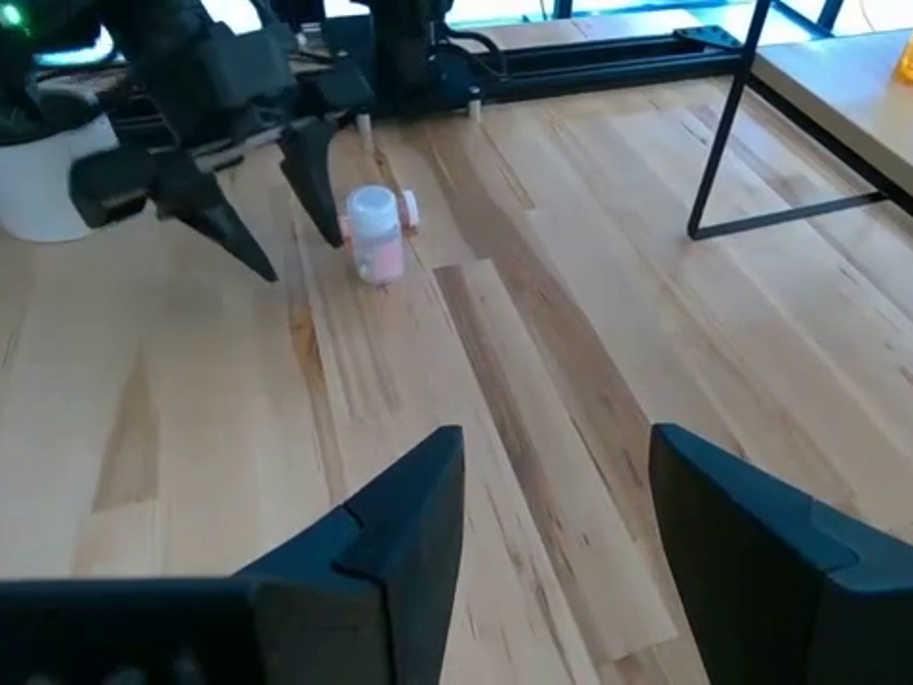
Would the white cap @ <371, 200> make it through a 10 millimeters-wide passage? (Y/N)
N
